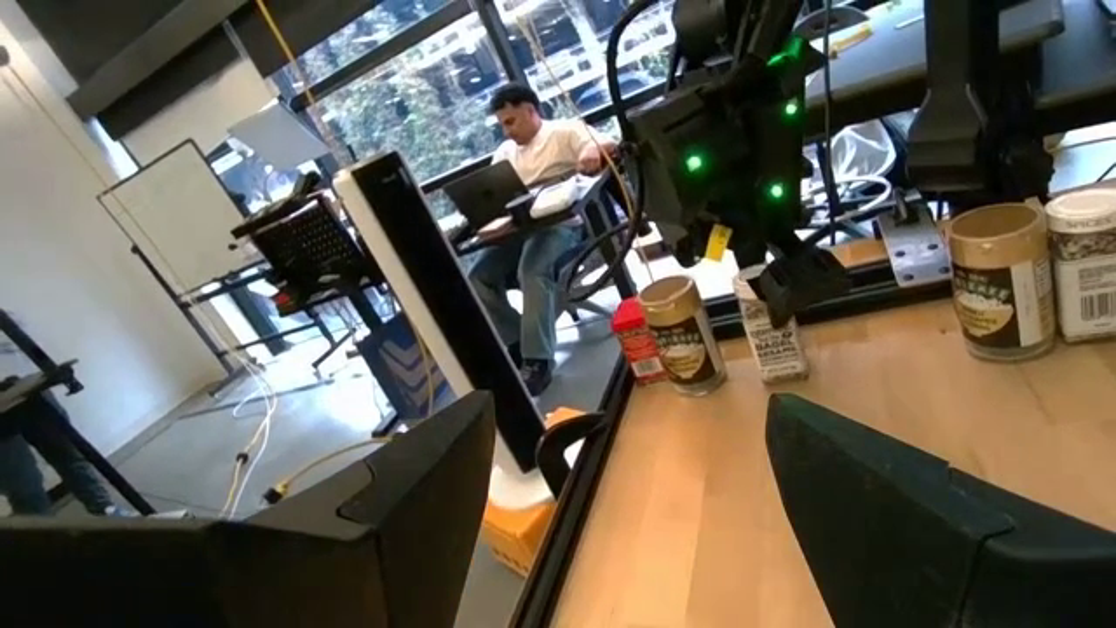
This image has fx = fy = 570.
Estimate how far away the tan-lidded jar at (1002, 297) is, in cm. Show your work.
True size ~ 12.0 cm
Edge pixels: (995, 204), (1008, 360)
Size in pixels = sqrt((1008 - 995)**2 + (360 - 204)**2) = 157 px
Distance = focal length * true size / size in pixels = 570 * 12.0 / 157 = 43.6 cm
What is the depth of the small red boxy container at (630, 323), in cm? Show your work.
True size ~ 8.8 cm
Edge pixels: (620, 305), (653, 380)
Size in pixels = sqrt((653 - 620)**2 + (380 - 305)**2) = 82 px
Distance = focal length * true size / size in pixels = 570 * 8.8 / 82 = 61.2 cm
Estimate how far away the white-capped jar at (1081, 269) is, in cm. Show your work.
True size ~ 11.0 cm
Edge pixels: (1081, 191), (1081, 341)
Size in pixels = 341 - 191 = 150 px
Distance = focal length * true size / size in pixels = 570 * 11.0 / 150 = 41.8 cm
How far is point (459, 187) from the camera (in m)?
2.225
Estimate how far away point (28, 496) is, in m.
2.599
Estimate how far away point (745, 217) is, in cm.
41.6
